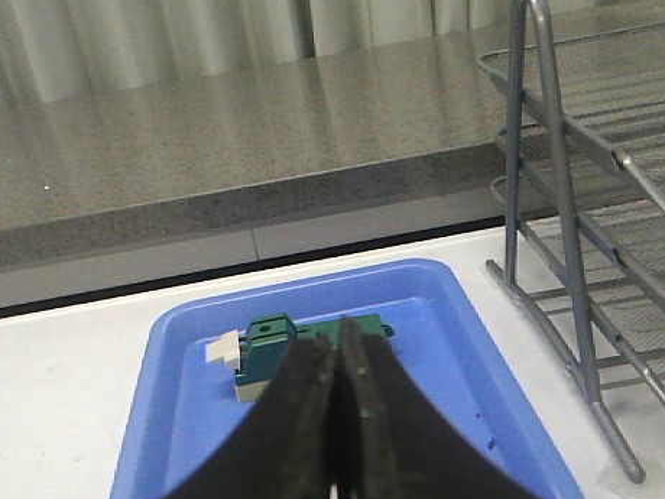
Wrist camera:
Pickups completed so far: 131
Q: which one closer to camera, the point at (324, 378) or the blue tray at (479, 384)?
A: The point at (324, 378).
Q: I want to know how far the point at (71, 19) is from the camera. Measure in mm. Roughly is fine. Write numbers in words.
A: One thousand one hundred eighty-nine millimetres.
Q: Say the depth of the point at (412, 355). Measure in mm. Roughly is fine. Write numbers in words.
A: Five hundred fifty-seven millimetres.
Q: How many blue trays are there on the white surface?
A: One
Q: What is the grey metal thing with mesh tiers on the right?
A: It is a wire rack.
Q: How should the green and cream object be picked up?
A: Grip it gently by its sides
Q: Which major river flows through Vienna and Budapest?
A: The Danube
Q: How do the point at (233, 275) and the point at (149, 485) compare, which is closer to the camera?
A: The point at (149, 485).
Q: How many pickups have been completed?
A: 131 pickups
